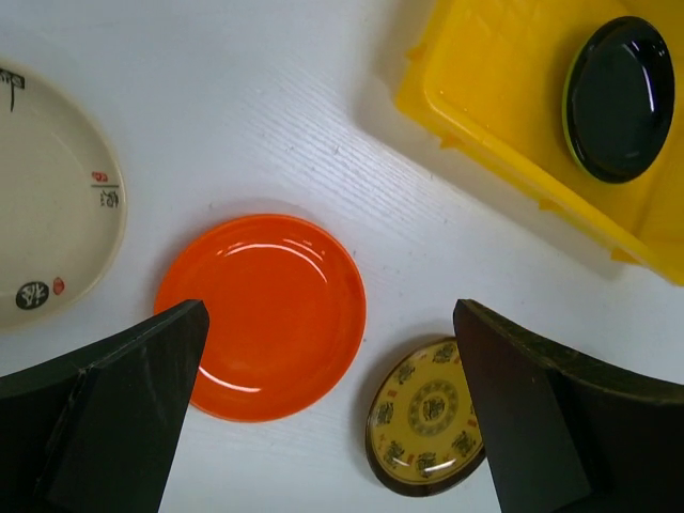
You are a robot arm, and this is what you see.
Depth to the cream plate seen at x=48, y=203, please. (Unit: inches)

9.6 in

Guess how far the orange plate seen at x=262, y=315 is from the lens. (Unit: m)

0.304 m

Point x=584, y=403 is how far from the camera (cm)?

7.0 cm

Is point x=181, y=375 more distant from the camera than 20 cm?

No

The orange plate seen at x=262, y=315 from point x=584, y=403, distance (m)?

0.255 m

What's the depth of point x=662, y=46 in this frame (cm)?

39.0 cm

